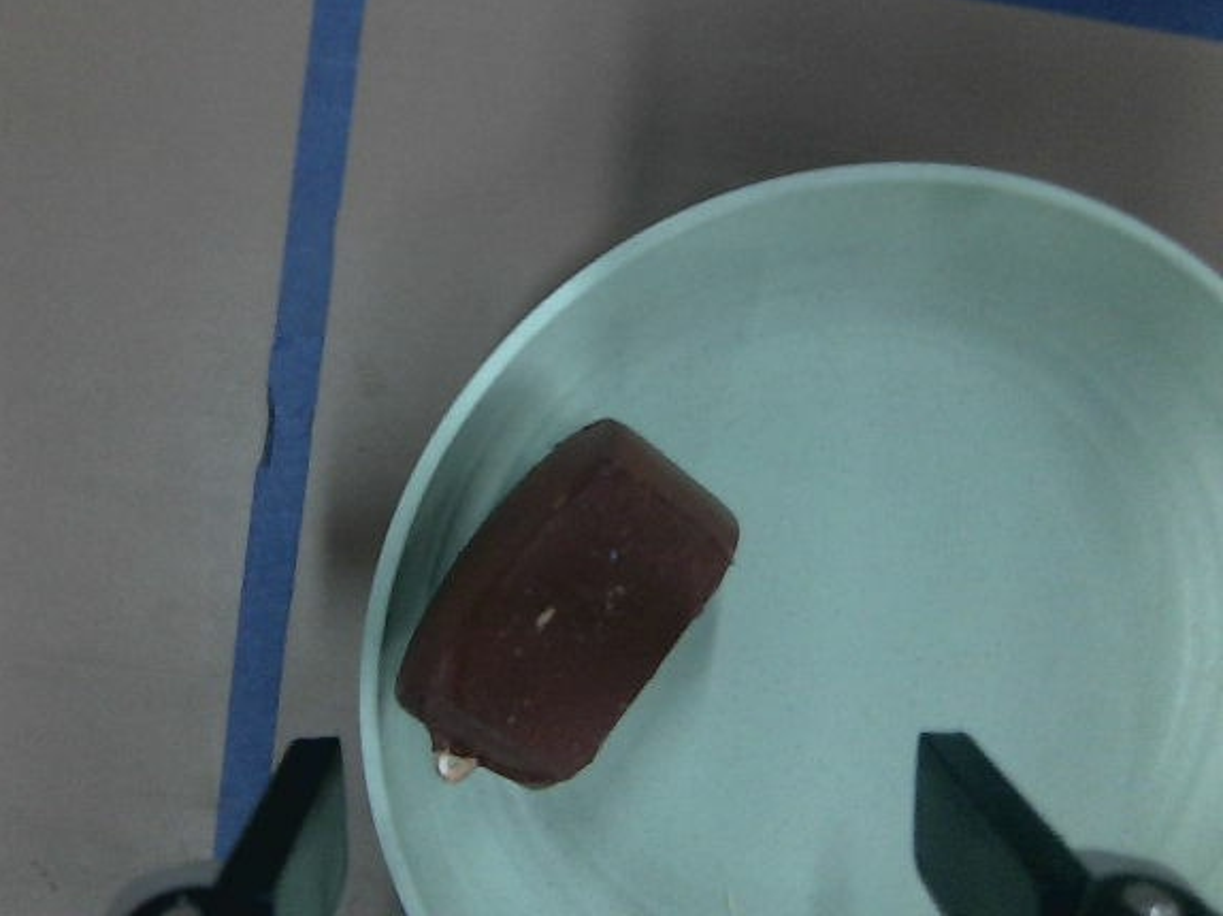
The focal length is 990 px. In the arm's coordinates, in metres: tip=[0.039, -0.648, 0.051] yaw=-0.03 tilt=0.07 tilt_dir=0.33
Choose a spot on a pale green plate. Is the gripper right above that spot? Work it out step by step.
Pale green plate: at (940, 378)
Going straight down, the gripper lands at: (618, 747)
Gap right in the image ≈ 0.072 m
Gap up in the image ≈ 0.059 m
Image right, in the arm's axes = (cos(yaw), sin(yaw)) = (cos(-0.03), sin(-0.03)) = (1.000, -0.030)
Image up, in the arm's axes = (-sin(yaw), cos(yaw)) = (0.030, 1.000)
Move = gap right * image right + gap up * image up = 0.072 * (1.000, -0.030) + 0.059 * (0.030, 1.000) = (0.074, 0.057) m
Goal = tip + move = (0.039, -0.648) + (0.074, 0.057) = (0.113, -0.591) m
Length of the move = sqrt(0.074^2 + 0.057^2) = 0.093 m
Lined up (within 0.02 m)? 0.093 >= 0.02, so no
